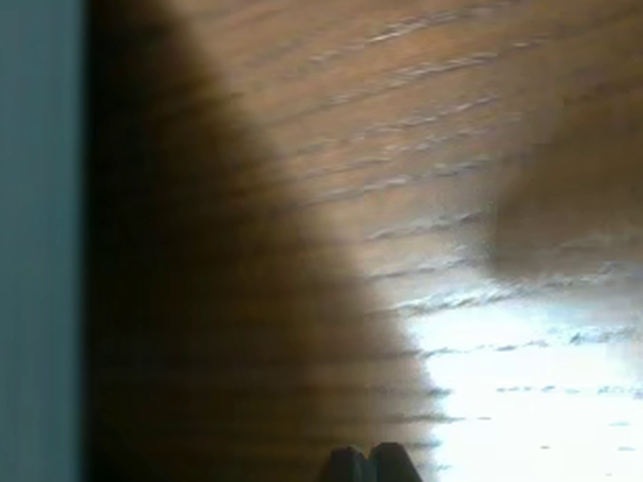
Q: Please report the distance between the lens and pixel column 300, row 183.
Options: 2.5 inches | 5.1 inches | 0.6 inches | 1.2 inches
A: 5.1 inches
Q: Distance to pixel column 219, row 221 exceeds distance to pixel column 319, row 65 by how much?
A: 0.8 inches
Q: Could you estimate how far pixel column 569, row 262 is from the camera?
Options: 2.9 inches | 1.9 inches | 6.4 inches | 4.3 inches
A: 4.3 inches
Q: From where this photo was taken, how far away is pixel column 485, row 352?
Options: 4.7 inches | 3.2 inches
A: 4.7 inches
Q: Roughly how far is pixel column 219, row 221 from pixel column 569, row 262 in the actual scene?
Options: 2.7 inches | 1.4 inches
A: 2.7 inches
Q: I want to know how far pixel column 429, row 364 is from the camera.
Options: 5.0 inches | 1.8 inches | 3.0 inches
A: 5.0 inches
